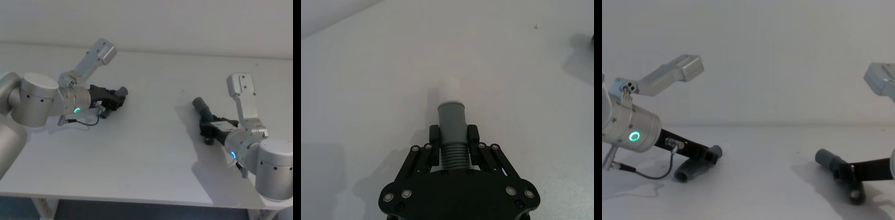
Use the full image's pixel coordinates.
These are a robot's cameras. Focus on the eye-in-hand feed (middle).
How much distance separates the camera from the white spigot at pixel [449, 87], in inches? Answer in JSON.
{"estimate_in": 7.0}

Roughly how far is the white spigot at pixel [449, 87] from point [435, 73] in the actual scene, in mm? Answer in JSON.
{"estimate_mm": 41}

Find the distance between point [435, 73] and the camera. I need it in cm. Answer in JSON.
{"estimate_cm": 20.9}

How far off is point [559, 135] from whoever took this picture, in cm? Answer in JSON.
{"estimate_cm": 17.7}

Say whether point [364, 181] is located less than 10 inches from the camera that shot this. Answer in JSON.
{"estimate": true}

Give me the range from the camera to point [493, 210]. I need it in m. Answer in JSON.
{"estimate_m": 0.088}

